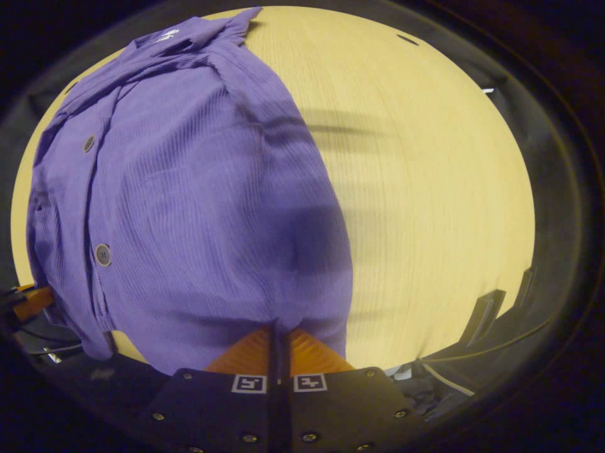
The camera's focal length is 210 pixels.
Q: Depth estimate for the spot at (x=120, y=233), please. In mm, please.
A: The spot at (x=120, y=233) has a depth from the camera of 109 mm.
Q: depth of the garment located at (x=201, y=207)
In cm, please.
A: The estimated depth of the garment located at (x=201, y=207) from the camera is 11.6 cm.
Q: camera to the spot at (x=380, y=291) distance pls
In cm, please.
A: The estimated depth of the spot at (x=380, y=291) from the camera is 13.4 cm.
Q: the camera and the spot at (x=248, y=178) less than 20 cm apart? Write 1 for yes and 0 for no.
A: 1
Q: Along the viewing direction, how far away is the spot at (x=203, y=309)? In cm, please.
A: In camera coordinates, the spot at (x=203, y=309) has a depth of 11.8 cm.
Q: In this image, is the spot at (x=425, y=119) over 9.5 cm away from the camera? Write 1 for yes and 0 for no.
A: 1
